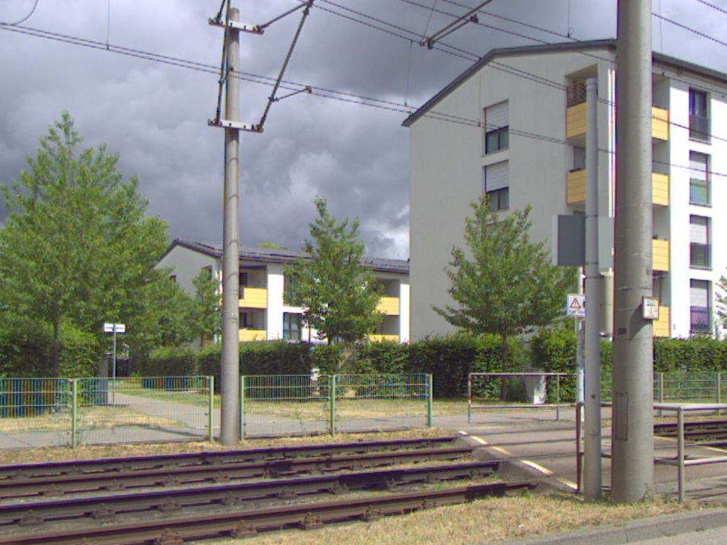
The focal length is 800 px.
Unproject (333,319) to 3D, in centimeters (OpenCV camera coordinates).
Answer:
(-105, 152, 2674)

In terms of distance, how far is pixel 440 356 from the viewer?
28.9m

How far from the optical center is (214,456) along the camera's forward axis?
11778mm

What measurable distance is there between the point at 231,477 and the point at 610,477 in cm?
388

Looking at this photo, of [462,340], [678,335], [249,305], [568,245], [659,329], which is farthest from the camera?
[249,305]

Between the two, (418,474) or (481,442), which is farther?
(481,442)

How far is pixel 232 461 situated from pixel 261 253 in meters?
44.3

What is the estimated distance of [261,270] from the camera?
2171 inches

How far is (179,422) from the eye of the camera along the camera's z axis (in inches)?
523

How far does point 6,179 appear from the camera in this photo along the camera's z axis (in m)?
22.4

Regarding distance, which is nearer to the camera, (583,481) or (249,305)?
(583,481)

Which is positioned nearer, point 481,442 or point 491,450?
point 491,450

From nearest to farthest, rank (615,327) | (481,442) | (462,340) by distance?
(615,327) < (481,442) < (462,340)

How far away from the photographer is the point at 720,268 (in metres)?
39.7

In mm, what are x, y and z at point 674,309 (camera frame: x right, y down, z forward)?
(13193, 1643, 37338)

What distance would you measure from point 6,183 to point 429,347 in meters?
15.0

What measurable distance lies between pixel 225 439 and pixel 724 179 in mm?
33476

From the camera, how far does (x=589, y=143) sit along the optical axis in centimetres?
858

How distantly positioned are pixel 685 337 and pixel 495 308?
9.91m

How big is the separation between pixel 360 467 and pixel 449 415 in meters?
8.21

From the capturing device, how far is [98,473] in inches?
362

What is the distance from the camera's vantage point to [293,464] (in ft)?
36.3

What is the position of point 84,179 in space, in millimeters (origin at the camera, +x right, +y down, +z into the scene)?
(-8230, -2684, 22940)
